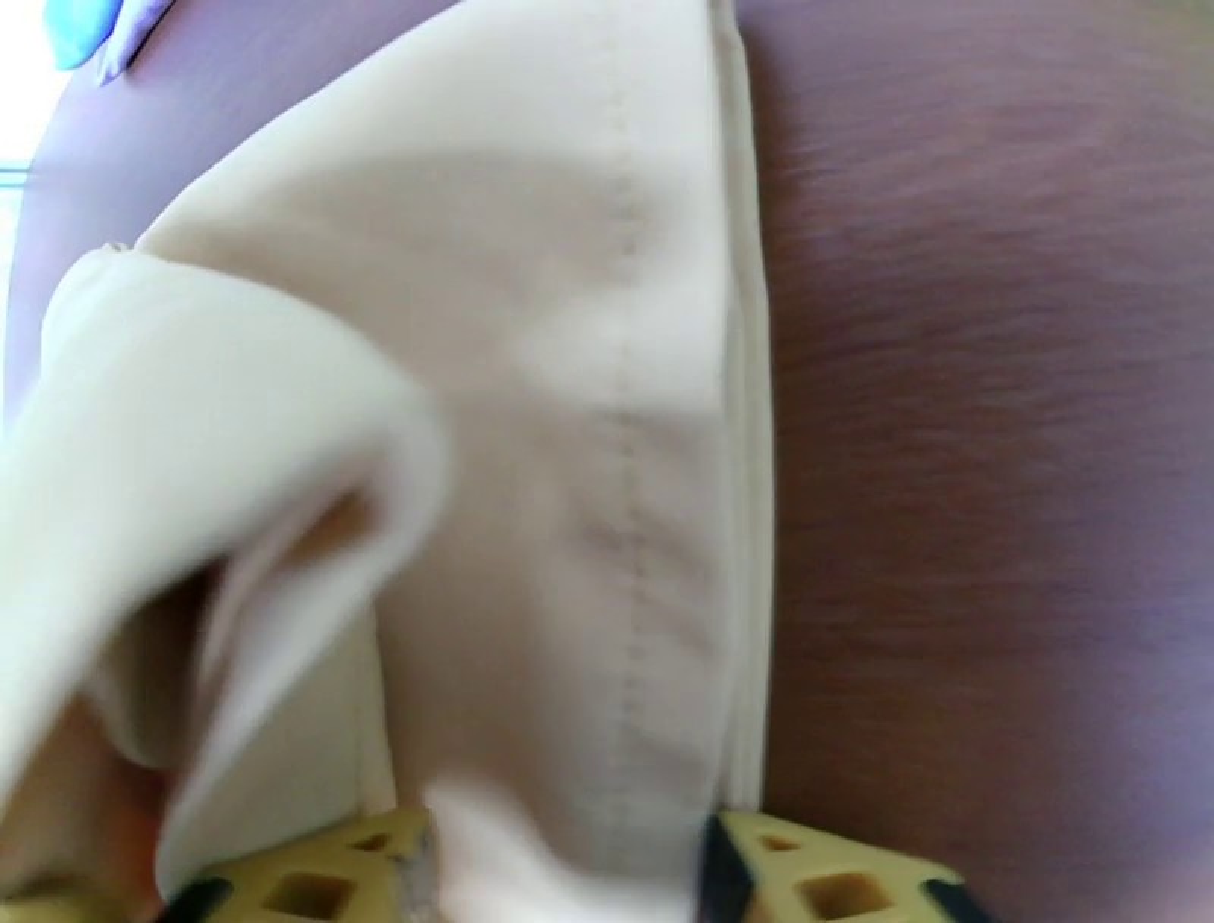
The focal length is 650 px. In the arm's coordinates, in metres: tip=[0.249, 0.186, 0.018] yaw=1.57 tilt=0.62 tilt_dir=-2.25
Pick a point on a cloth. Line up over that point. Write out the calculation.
Cloth: pixel (469, 280)
Where the gripper would land: (609, 821)
Error right in the image ≈ -0.019 m
Error up in the image ≈ 0.080 m
Image right, in the arm's axes = (cos(yaw), sin(yaw)) = (cos(1.57), sin(1.57)) = (0.001, 1.000)
Image up, in the arm's axes = (-sin(yaw), cos(yaw)) = (-1.000, 0.001)
Move = error right · image right + error up · image up = -0.019 · (0.001, 1.000) + 0.080 · (-1.000, 0.001) = (-0.080, -0.019) m
Target = tip + move = (0.249, 0.186) + (-0.080, -0.019) = (0.169, 0.167) m
Length of the move = √((-0.080)² + (-0.019)²) = 0.082 m
Lined up before moving (within 0.02 m)? 0.082 ≥ 0.02, so no
